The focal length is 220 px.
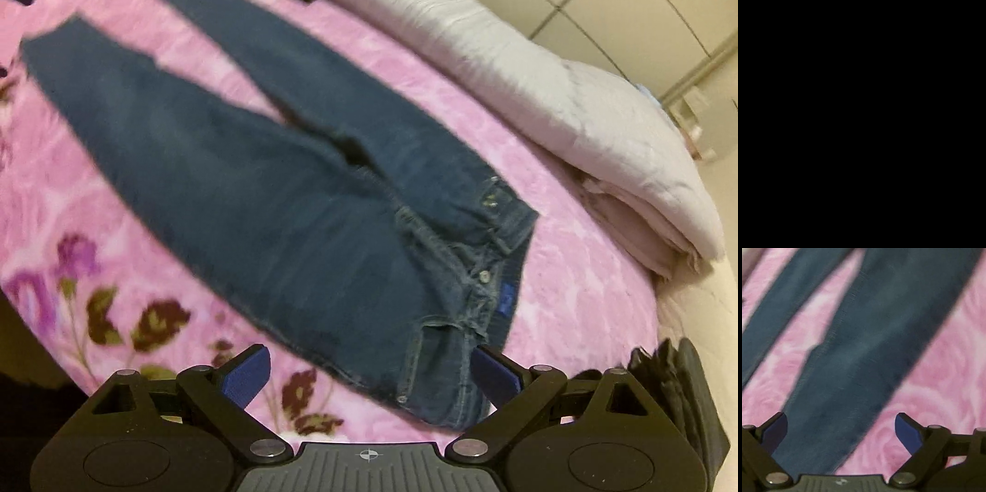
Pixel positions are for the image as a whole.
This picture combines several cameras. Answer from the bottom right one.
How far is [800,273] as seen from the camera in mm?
460

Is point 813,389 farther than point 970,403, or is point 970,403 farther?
point 813,389

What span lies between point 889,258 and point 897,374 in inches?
8.05

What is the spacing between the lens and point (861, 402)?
29.0cm

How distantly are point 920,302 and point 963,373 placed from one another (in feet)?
0.387

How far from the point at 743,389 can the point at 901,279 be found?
41.0 cm

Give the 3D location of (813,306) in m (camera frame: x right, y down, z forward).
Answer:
(-0.098, -0.125, 0.405)

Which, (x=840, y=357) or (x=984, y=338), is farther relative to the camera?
(x=840, y=357)

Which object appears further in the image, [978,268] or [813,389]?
[813,389]

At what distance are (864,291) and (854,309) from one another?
0.037 metres

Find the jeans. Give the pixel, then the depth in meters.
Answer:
(874,318), 0.318 meters

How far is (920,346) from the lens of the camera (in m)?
0.272

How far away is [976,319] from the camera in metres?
0.245

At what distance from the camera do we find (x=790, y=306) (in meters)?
0.441

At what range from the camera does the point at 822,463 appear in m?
0.291

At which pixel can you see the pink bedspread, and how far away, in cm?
(976, 358), 23.4 cm

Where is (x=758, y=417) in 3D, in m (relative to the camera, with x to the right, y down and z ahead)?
(-0.213, 0.096, 0.397)

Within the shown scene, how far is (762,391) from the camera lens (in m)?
0.411

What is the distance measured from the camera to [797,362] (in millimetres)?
380
